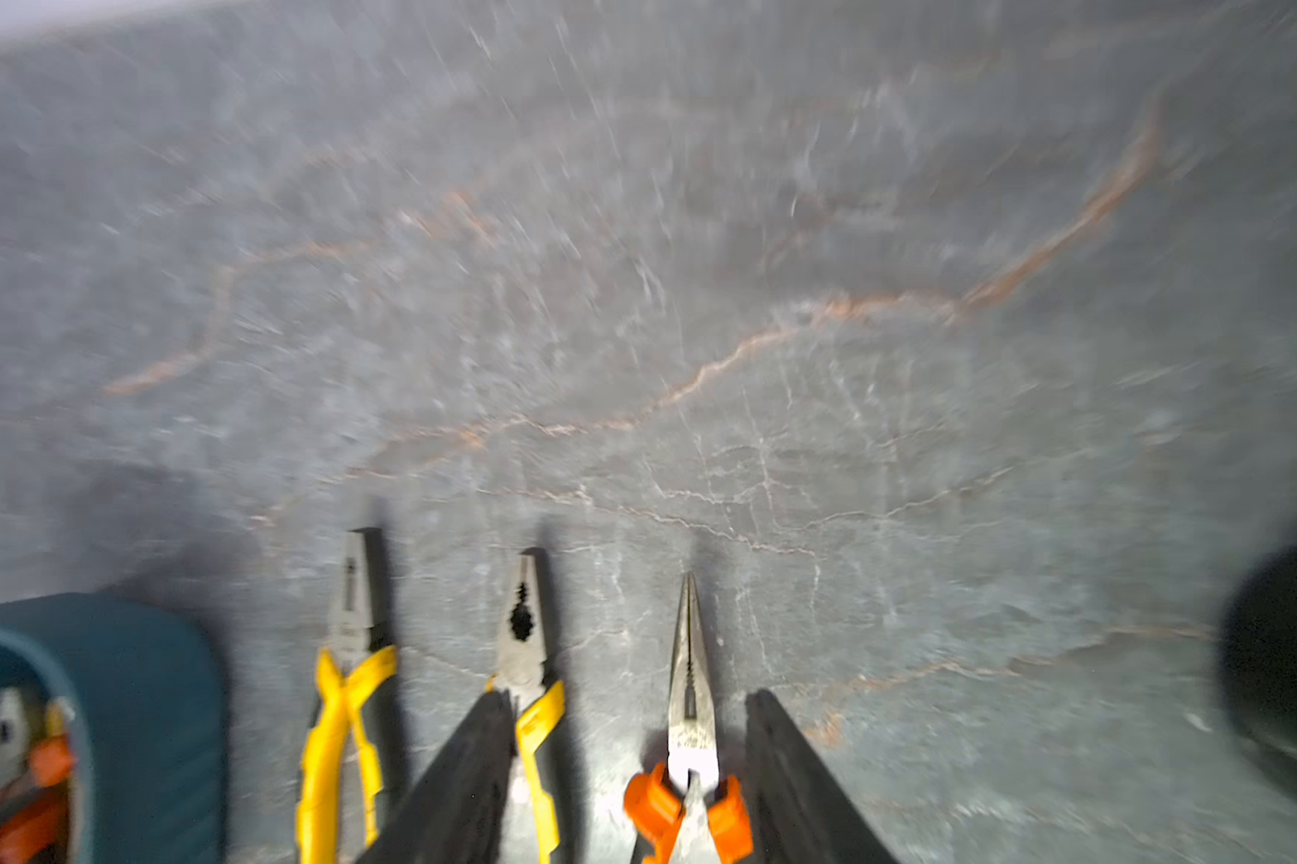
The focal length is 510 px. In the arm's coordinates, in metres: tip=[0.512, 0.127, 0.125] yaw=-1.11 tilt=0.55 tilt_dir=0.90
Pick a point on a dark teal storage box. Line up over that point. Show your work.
Dark teal storage box: at (115, 654)
Where the gripper would land: (693, 582)
Gap right in the picture ≈ -0.256 m
Gap up in the picture ≈ -0.038 m
Picture right, in the arm's axes = (cos(yaw), sin(yaw)) = (cos(-1.11), sin(-1.11)) = (0.445, -0.896)
Picture up, in the arm's axes = (-sin(yaw), cos(yaw)) = (0.896, 0.445)
Move = gap right × picture right + gap up × picture up = -0.256 × (0.445, -0.896) + (-0.038) × (0.896, 0.445) = (-0.148, 0.212) m
Target = tip + move = (0.512, 0.127) + (-0.148, 0.212) = (0.364, 0.339) m
Distance to move = √((-0.148)² + 0.212²) = 0.259 m
Lined up already (within 0.02 m)? 0.259 ≥ 0.02, so no
